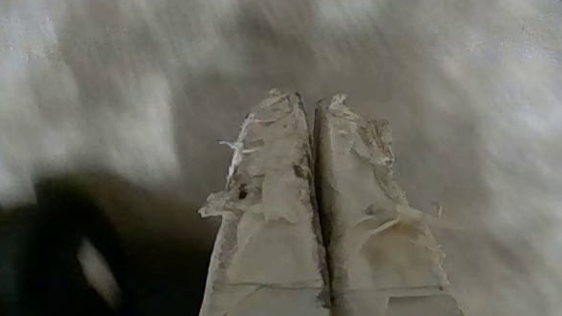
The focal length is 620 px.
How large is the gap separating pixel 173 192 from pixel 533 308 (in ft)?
1.001

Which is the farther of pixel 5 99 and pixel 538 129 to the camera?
pixel 5 99

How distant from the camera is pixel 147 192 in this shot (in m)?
0.484

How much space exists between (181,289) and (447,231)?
218mm

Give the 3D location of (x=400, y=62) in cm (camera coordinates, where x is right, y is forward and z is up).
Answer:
(7.0, 37.2, 5.7)

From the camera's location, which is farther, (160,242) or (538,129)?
(160,242)

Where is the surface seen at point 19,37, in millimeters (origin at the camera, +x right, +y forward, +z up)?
(-173, 400, 80)

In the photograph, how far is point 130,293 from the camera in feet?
1.642

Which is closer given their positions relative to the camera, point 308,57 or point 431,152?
point 308,57

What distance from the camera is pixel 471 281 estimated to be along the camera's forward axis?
497 millimetres

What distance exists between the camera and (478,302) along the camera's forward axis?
51.4cm

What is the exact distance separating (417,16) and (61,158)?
0.287 metres

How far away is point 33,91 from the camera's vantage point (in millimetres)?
431

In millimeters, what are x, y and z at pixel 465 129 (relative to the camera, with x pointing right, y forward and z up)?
(117, 398, 18)

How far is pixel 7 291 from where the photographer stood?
41.7 cm

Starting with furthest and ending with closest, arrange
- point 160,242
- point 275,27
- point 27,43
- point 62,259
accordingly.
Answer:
1. point 160,242
2. point 62,259
3. point 27,43
4. point 275,27

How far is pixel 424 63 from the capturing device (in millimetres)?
370

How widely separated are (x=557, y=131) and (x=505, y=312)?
193 mm

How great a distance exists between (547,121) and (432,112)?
0.227 feet

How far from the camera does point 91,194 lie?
496 mm

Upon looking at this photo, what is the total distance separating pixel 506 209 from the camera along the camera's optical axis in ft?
1.443

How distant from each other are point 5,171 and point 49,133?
69 mm

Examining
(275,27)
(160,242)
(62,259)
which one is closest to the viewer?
(275,27)
